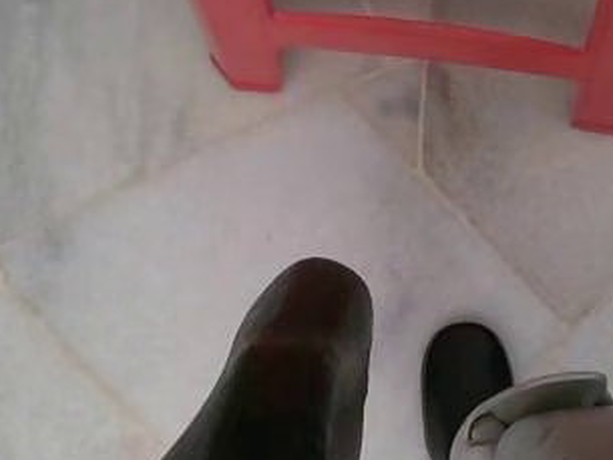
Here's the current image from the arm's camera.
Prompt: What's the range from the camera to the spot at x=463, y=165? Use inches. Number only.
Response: 25.0

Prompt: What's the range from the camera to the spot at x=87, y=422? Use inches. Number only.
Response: 26.0

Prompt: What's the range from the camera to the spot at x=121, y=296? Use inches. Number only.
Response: 26.2

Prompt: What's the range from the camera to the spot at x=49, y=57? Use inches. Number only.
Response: 27.3

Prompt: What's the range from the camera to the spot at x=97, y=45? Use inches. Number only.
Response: 27.1

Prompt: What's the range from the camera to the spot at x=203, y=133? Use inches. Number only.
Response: 26.3

